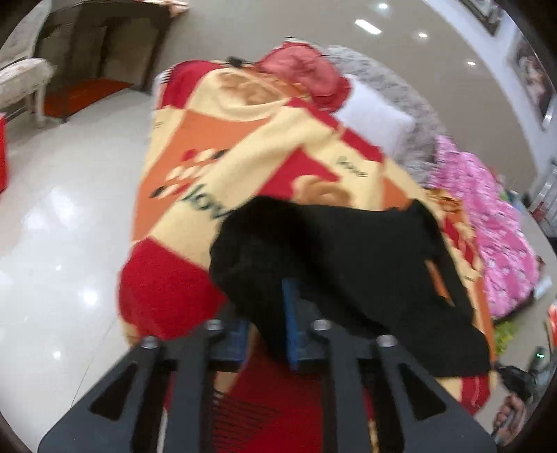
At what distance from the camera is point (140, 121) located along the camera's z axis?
1.040 m

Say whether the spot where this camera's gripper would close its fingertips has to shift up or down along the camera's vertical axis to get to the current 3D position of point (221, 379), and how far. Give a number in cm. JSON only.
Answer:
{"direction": "down", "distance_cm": 5.5}

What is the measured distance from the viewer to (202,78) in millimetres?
425

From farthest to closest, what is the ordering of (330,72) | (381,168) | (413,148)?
(413,148) → (330,72) → (381,168)

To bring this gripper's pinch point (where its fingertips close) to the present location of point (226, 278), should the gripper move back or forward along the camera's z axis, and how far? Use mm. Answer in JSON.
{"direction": "back", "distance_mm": 30}

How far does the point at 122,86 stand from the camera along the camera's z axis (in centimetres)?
119.5

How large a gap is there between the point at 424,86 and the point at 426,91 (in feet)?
0.124

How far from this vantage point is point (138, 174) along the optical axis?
2.698ft

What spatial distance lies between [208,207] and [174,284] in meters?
0.068

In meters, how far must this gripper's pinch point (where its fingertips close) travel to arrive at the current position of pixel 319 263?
0.041

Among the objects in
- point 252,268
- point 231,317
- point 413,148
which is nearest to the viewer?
point 231,317

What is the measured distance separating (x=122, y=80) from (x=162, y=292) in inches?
84.94

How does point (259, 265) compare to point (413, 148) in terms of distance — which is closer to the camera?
point (259, 265)

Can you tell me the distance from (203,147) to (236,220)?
0.317m

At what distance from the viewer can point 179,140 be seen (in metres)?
0.404

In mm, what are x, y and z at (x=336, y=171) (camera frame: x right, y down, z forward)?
(109, -89, 316)

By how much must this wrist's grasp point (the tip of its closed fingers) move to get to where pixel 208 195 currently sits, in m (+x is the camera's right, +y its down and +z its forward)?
(-0.048, -0.061, 0.040)

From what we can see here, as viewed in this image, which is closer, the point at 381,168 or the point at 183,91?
the point at 381,168

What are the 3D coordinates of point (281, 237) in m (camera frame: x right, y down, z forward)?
(0.009, 0.006, 0.140)

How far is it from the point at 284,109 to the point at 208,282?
32.5 cm

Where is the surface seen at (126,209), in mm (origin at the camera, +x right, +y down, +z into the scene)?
(-552, -72, 708)

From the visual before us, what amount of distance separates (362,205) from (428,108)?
1068 mm

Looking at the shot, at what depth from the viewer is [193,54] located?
3.595 feet

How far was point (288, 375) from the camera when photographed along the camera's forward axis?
0.112m

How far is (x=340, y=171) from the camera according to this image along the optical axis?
32.0 cm

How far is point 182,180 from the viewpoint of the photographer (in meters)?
0.323

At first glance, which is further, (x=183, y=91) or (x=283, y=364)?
(x=183, y=91)
